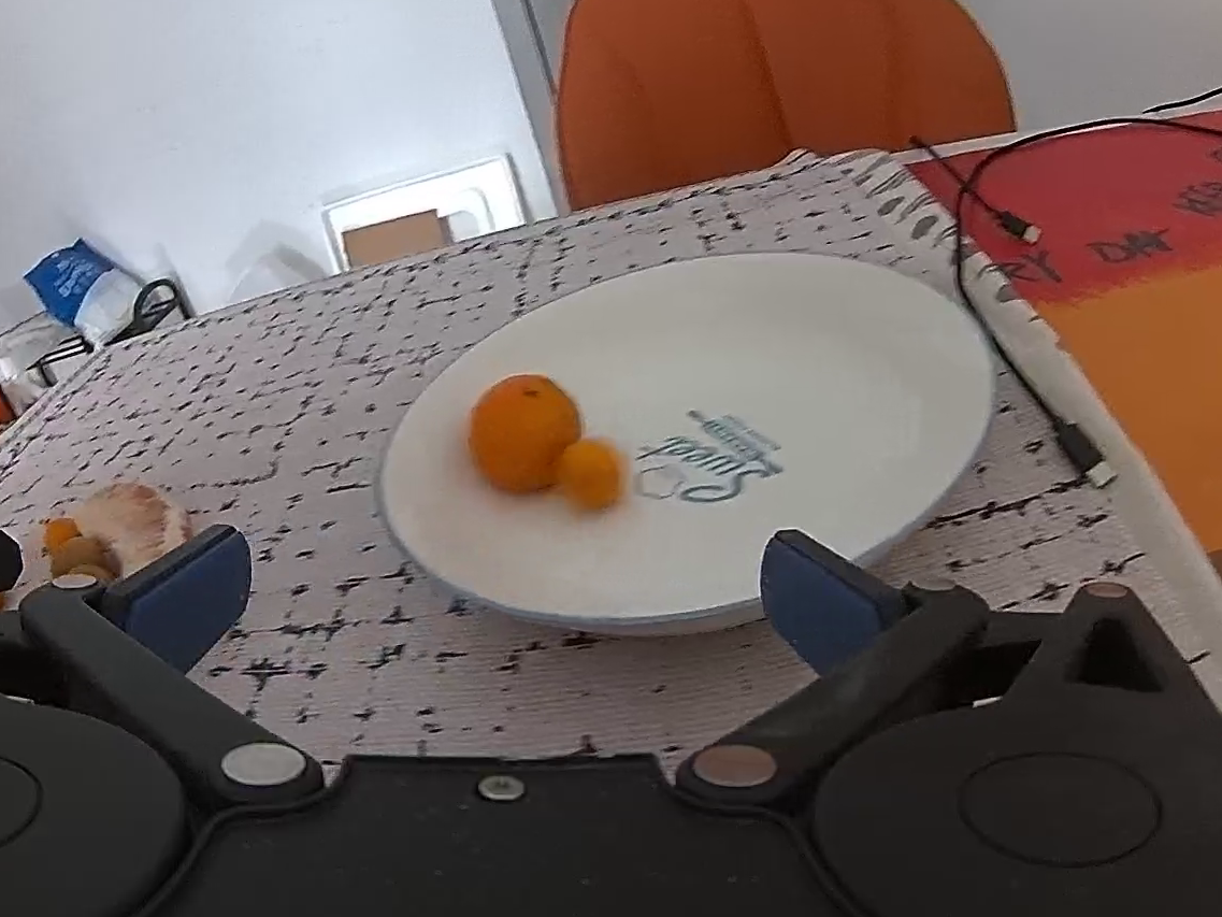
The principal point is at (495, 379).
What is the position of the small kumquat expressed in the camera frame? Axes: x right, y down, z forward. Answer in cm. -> [3.0, 4.3, 26.2]
